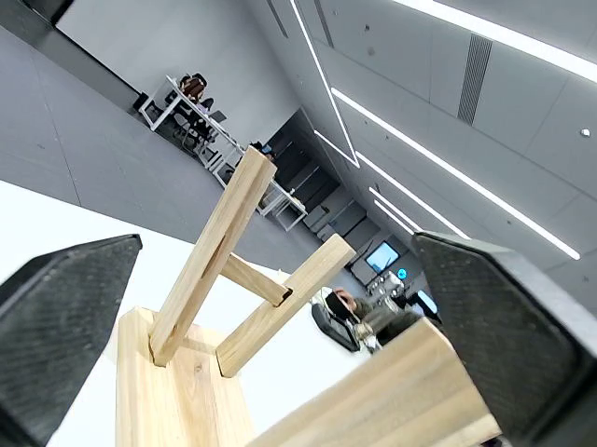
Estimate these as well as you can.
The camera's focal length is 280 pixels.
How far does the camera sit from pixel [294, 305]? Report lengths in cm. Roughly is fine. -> 32 cm
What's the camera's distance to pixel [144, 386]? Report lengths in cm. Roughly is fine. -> 23 cm
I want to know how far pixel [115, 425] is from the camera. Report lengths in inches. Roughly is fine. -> 8 in
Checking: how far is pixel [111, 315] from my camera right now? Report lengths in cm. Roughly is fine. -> 8 cm
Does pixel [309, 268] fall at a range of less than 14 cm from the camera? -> no
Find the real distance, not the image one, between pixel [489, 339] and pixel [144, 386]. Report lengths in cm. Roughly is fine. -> 26 cm
